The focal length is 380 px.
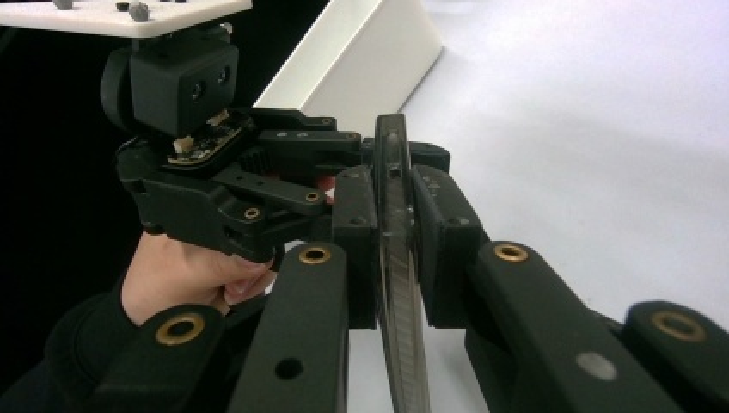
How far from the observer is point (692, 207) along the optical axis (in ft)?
0.652

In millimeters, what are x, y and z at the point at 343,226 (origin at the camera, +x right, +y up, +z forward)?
(-4, -4, 78)

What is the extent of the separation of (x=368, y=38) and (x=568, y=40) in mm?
165

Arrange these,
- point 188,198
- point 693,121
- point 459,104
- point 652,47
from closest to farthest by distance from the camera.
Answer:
point 188,198, point 693,121, point 652,47, point 459,104

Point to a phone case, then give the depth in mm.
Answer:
[398, 284], 83 mm

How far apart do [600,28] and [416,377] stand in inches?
12.41

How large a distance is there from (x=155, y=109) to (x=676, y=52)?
0.308m

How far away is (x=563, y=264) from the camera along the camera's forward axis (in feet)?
0.745

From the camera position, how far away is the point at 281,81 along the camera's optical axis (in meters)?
0.397

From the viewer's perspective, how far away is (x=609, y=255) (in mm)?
213

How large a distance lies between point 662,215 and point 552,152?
0.081 meters

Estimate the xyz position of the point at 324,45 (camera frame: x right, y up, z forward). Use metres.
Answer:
(-0.043, 0.174, 0.404)

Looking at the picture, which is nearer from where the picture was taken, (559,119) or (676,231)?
(676,231)

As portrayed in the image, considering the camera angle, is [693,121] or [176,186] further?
[693,121]

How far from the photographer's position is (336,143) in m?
0.180

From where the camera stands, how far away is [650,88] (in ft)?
0.791

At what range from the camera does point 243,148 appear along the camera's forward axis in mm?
182

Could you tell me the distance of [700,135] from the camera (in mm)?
211
